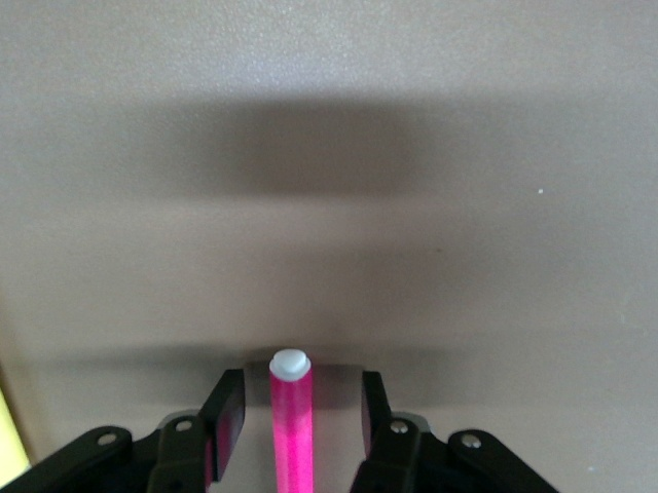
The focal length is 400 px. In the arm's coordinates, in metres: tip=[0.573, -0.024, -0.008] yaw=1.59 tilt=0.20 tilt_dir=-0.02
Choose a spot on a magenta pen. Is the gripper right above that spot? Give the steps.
Magenta pen: pixel (290, 432)
Where the gripper would land: (305, 392)
Offset right in the image ≈ -0.004 m
Offset up in the image ≈ -0.004 m
Image right, in the arm's axes = (cos(yaw), sin(yaw)) = (cos(1.59), sin(1.59)) = (-0.019, 1.000)
Image up, in the arm's axes = (-sin(yaw), cos(yaw)) = (-1.000, -0.019)
Move = offset right · image right + offset up · image up = -0.004 · (-0.019, 1.000) + (-0.004) · (-1.000, -0.019) = (0.004, -0.004) m
New position = tip + move = (0.573, -0.024) + (0.004, -0.004) = (0.577, -0.028) m
Distance to move = √(0.004² + (-0.004)²) = 0.006 m
Lined up (within 0.02 m)? 0.006 < 0.02, so yes
